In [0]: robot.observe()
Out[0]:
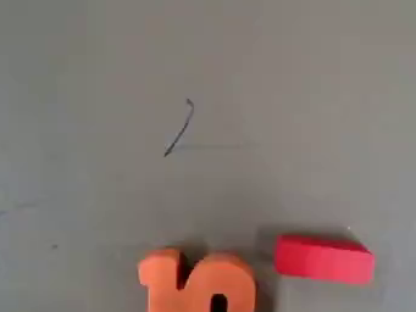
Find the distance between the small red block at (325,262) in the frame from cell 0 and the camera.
As far as I can tell, the small red block at (325,262) in the frame from cell 0 is 14.9 cm from the camera.
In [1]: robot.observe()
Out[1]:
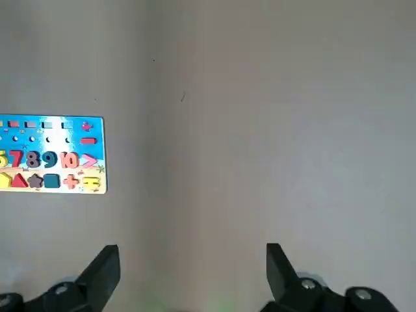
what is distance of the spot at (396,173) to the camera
The distance from the camera to the spot at (396,173) is 56.8 cm.
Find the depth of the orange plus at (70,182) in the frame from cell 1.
Along the camera's viewing axis, the orange plus at (70,182) in the frame from cell 1 is 58.5 cm out.
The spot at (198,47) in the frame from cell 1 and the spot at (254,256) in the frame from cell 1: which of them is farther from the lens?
Of the spot at (198,47) in the frame from cell 1 and the spot at (254,256) in the frame from cell 1, the more distant from the viewpoint is the spot at (254,256) in the frame from cell 1.
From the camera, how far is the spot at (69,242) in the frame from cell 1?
The distance between the lens and the spot at (69,242) in the frame from cell 1 is 61.6 cm.
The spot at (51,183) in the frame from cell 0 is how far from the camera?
The camera's distance to the spot at (51,183) in the frame from cell 0 comes out to 16.8 cm.
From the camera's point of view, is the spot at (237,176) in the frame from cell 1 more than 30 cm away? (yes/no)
Yes.
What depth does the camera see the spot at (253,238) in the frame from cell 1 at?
The camera's distance to the spot at (253,238) in the frame from cell 1 comes out to 60.4 cm.
